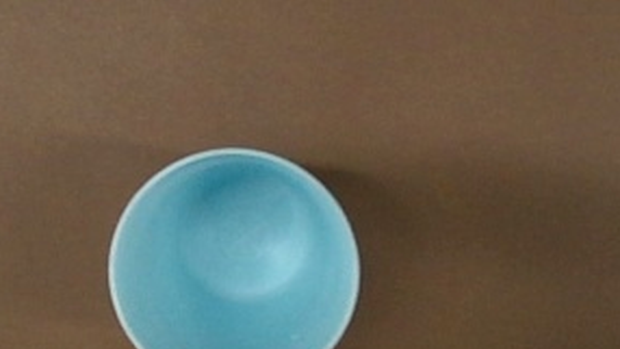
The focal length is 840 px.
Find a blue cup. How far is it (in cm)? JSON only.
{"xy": [235, 250], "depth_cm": 34.2}
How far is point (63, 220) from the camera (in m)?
0.34
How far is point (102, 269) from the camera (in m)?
0.34
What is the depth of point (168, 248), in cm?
32.9
